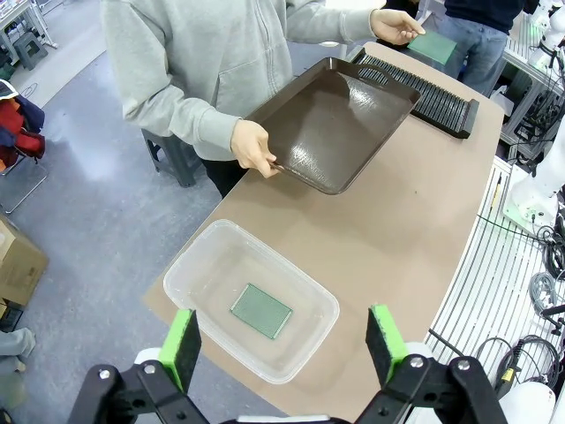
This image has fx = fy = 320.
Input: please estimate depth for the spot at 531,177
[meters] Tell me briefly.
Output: The depth of the spot at 531,177 is 0.820 meters.
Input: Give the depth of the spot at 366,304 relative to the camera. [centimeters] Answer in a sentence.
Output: The estimated depth of the spot at 366,304 from the camera is 68.1 centimeters.
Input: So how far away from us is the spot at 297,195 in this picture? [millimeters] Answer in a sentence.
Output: Seen from the camera, the spot at 297,195 lies at a depth of 806 millimeters.
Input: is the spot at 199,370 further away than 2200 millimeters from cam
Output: no
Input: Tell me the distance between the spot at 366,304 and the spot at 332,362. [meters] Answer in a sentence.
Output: In the real scene, the spot at 366,304 and the spot at 332,362 are separated by 0.152 meters, point to point.
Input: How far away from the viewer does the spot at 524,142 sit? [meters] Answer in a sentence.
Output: The distance from the camera to the spot at 524,142 is 1.716 meters.
